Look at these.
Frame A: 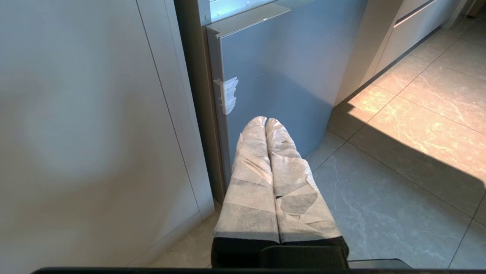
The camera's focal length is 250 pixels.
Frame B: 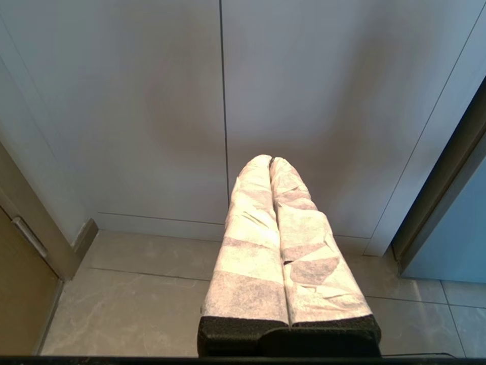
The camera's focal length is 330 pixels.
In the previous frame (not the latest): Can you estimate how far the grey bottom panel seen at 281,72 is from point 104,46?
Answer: 41.0 centimetres.
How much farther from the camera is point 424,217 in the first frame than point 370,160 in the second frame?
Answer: 19.2 centimetres.
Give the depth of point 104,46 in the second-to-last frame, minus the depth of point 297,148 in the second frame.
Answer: -44.6 centimetres.
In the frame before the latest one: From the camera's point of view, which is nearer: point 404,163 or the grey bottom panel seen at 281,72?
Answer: The grey bottom panel seen at 281,72.
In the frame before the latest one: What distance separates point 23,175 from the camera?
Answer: 40.5 centimetres.
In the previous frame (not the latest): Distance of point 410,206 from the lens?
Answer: 106.1 centimetres.
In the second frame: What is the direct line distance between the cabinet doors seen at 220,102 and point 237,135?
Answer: 10.2 centimetres.
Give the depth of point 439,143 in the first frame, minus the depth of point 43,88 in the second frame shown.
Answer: 54.2 centimetres.
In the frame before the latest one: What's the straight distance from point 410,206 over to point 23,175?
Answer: 129.0 centimetres.
